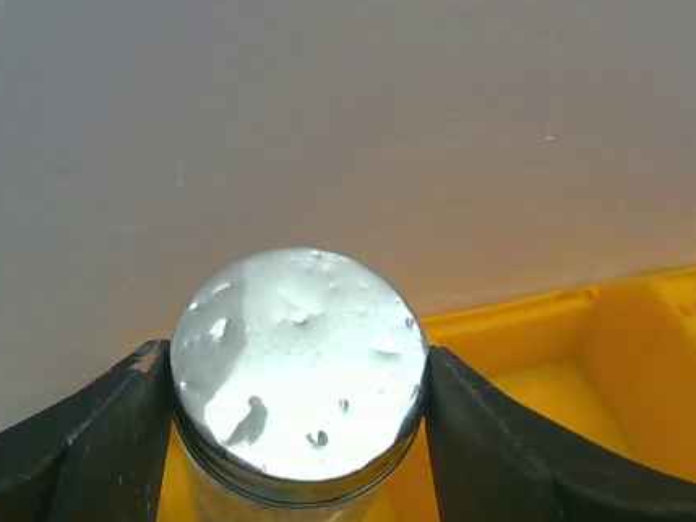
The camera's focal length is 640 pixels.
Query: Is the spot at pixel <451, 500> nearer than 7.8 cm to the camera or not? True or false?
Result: false
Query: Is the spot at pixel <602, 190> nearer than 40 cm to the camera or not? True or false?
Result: true
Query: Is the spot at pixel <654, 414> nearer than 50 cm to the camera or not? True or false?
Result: true
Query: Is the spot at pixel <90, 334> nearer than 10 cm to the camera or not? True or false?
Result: false
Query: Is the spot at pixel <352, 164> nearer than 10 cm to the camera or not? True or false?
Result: false
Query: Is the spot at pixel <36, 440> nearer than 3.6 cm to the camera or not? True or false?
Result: false
